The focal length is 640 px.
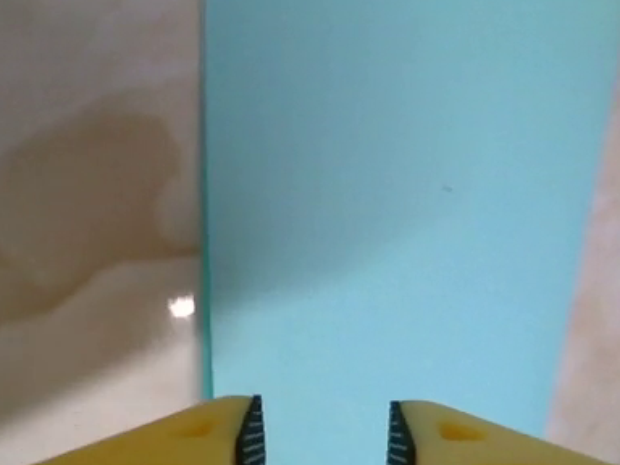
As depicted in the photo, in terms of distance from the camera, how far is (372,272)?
12.4 cm

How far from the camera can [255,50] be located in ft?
0.31

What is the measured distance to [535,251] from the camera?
149mm

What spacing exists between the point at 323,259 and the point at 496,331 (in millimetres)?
58

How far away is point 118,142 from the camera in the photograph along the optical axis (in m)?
0.09

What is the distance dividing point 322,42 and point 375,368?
69 mm

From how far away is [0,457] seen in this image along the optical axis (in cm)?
9.8

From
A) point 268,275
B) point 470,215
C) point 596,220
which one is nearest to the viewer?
point 268,275

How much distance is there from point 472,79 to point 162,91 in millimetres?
61

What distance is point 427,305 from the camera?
13.6 centimetres

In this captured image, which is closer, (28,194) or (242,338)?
(28,194)

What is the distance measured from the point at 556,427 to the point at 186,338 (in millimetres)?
125

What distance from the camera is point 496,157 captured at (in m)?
0.13

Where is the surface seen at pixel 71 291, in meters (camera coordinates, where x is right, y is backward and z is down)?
(-0.035, -0.094, 0.009)

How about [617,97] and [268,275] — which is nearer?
[268,275]

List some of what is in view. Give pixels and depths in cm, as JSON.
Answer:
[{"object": "paper", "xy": [414, 96], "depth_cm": 11.4}]

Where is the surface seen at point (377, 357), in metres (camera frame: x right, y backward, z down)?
(0.014, -0.134, 0.026)

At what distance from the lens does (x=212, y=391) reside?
0.12 m
